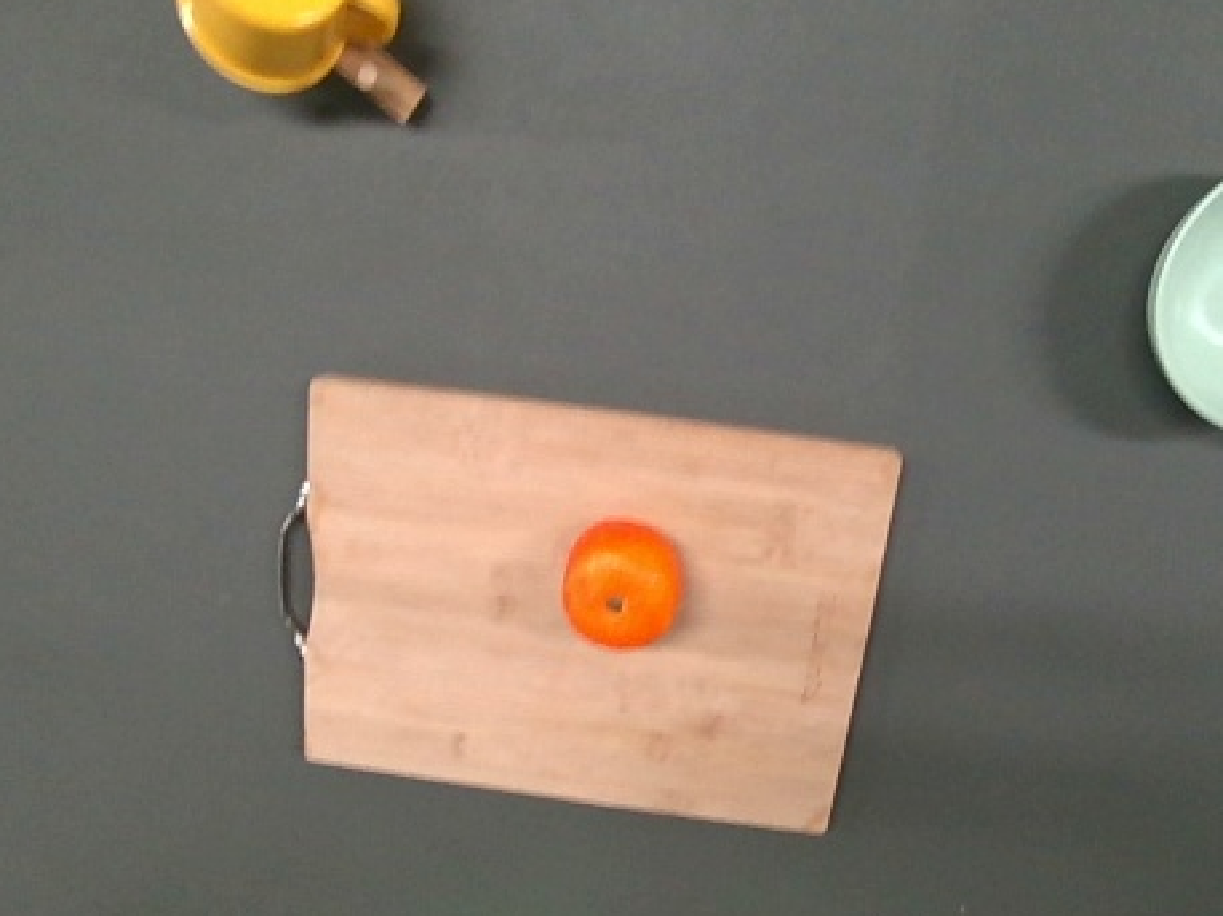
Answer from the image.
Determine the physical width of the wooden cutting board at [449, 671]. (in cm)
32.2 cm
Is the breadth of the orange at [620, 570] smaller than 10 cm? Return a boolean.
True
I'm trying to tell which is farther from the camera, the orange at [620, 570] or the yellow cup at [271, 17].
The orange
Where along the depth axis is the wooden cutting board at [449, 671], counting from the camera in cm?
62.2 cm
